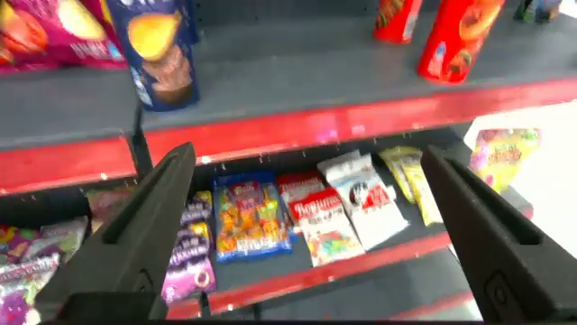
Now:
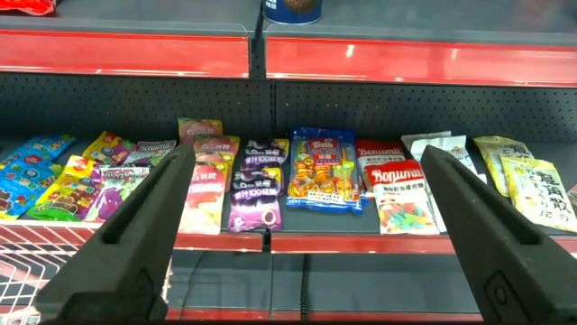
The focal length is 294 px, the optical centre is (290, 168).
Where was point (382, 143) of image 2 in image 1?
[301, 174]
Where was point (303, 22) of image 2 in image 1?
[183, 107]
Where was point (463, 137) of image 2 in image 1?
[369, 156]
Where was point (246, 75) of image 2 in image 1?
[133, 171]
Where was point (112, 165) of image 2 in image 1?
[10, 264]
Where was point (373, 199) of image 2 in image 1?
[301, 233]
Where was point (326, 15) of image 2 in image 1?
[205, 97]
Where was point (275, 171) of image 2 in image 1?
[201, 227]
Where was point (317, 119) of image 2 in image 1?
[235, 165]
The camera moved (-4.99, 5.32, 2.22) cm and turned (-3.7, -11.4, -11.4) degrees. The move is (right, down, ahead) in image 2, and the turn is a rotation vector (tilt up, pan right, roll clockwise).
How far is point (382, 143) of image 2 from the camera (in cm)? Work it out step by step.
In image 1: (301, 174)
Lens distortion: small
With the camera's turn undone = (301, 174) rotated by (3.7, 11.4, 11.4) degrees = (361, 163)
Shift in x = 361 - 382 = -21 px
Pixels from centre = 361 - 290 = 71 px
Depth = (focal length × move right - pixels from centre × move ahead) / shift = (294 × (-4.99) - 71 × 2.22) / (-21) = (-1467.06 - 157.62) / (-21) = -1624.68 / (-21) = 77.4 cm
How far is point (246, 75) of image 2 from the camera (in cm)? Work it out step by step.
In image 1: (133, 171)
Lens distortion: small
With the camera's turn undone = (133, 171) rotated by (3.7, 11.4, 11.4) degrees = (205, 129)
Shift in y = 129 - 75 = 54 px
Pixels from centre = 129 - 168 = -39 px
Depth = (focal length × move down - pixels from centre × move ahead) / shift = (294 × 5.32 - (-39) × 2.22) / 54 = (1564.08 - (-86.58)) / 54 = 1650.66 / 54 = 30.6 cm
